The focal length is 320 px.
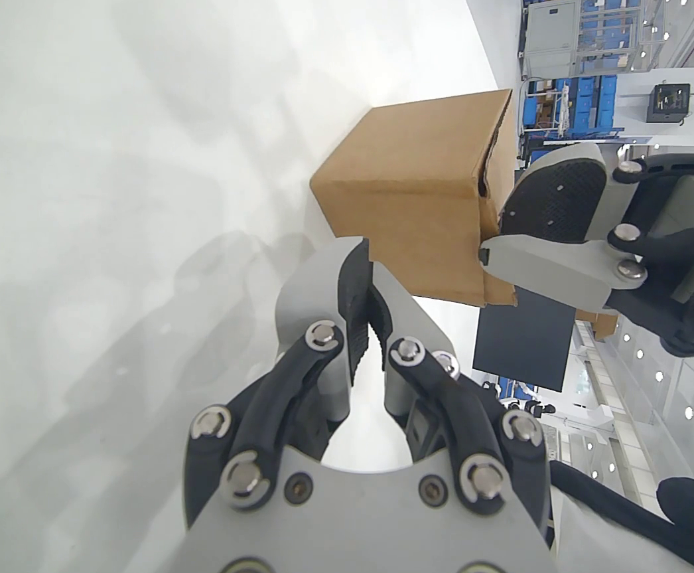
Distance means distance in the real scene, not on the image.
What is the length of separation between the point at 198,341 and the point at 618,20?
6.75 m

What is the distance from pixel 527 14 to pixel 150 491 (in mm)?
6611

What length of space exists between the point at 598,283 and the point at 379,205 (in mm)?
93

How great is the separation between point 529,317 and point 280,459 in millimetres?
1191

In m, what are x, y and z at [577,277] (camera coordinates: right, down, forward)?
(0.084, -0.003, 0.109)

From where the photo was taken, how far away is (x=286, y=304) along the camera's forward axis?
0.308ft

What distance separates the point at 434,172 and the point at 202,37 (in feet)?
0.32

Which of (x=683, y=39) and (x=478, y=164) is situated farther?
(x=683, y=39)

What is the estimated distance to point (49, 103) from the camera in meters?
0.07

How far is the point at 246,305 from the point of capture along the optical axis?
0.14m

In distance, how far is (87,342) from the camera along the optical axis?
3.50 inches

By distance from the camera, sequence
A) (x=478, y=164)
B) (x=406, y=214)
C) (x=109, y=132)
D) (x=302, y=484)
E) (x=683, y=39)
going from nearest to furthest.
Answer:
(x=302, y=484) < (x=109, y=132) < (x=478, y=164) < (x=406, y=214) < (x=683, y=39)

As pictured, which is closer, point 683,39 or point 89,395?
point 89,395

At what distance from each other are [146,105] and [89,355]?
7.4 centimetres

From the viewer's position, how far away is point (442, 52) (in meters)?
0.27

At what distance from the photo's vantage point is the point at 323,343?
0.08m

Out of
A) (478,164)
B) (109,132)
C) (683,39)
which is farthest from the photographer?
(683,39)

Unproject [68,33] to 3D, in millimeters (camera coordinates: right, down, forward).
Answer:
(-70, -62, 72)

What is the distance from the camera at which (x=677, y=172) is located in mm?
114

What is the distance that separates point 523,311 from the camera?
1072 mm

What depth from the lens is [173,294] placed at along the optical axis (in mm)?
108

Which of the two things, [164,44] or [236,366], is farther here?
[236,366]

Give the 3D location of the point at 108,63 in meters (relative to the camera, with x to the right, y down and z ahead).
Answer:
(-0.065, -0.060, 0.081)
